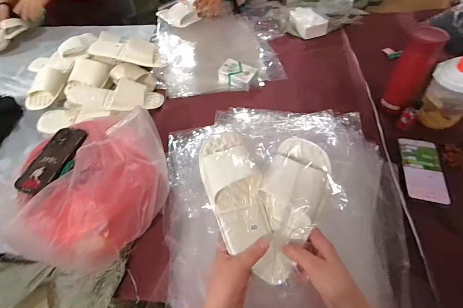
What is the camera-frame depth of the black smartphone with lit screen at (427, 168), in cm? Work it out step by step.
Edges: (399, 139), (449, 204)
Real size across the line of sight: about 17.9 cm
Size in the image = sqrt((449 - 399)^2 + (204 - 139)^2) = 82 px
Focal length: about 270 px
Distance from the camera = focal length * real size / size in the image = 270 * 17.9 / 82 = 58.9 cm
